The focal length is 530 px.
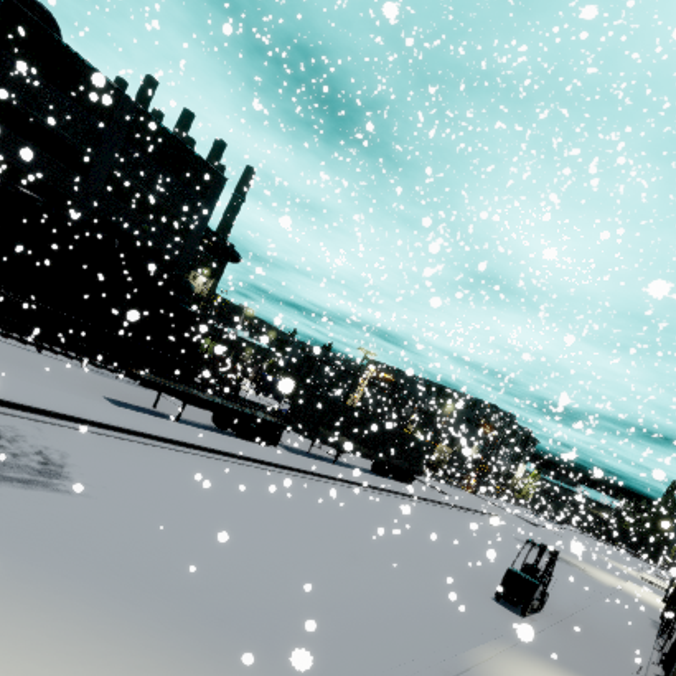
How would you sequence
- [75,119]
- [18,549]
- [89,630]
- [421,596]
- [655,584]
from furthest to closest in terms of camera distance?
[655,584]
[75,119]
[421,596]
[18,549]
[89,630]

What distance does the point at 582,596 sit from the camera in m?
25.2

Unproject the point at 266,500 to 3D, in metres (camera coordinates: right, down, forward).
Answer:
(-2.29, 5.18, 15.96)

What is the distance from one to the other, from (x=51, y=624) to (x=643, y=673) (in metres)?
16.5

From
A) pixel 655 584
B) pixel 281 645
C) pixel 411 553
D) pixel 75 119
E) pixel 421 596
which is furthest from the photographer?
pixel 655 584

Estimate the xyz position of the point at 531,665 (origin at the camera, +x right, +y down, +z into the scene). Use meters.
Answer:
(4.22, 7.21, 11.00)

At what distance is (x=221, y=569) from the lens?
30.4 ft

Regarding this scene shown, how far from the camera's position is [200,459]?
1748 cm

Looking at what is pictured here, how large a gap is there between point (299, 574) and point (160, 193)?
31456 millimetres

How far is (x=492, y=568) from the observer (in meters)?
22.1

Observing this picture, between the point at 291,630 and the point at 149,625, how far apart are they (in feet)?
8.51

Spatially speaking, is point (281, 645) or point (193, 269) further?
point (193, 269)

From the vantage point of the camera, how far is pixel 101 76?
610 cm

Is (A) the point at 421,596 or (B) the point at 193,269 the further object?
(B) the point at 193,269

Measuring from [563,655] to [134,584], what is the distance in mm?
11253

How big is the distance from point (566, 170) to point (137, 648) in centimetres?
1264

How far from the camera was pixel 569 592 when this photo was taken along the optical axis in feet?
81.6

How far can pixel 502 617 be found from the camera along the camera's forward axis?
1486cm

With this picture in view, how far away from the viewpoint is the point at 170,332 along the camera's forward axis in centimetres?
3333

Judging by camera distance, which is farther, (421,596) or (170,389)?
(170,389)

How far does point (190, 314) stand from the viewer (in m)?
34.1

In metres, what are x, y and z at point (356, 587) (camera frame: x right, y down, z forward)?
(0.42, 5.86, 11.68)

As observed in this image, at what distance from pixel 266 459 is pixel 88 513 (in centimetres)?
1284
